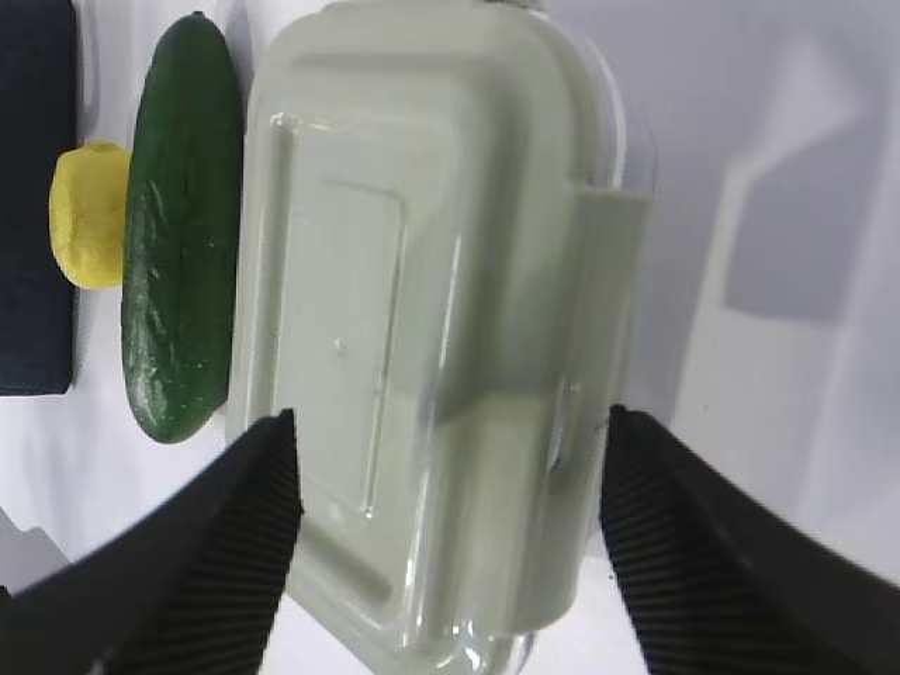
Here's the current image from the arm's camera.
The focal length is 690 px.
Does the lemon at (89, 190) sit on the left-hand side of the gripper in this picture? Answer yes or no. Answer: yes
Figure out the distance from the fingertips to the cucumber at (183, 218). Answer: 18.5 centimeters
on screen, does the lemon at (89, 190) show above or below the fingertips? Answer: above
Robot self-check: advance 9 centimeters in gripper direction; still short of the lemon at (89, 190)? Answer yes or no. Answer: yes
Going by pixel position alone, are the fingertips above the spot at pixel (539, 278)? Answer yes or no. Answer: no
